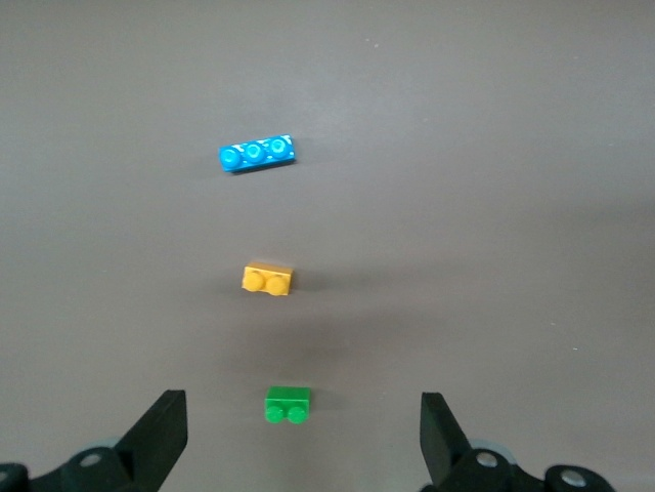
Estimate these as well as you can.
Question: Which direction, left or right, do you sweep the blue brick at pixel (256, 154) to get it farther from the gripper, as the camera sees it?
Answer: left

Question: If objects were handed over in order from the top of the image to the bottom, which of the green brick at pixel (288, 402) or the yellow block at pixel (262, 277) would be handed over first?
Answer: the yellow block

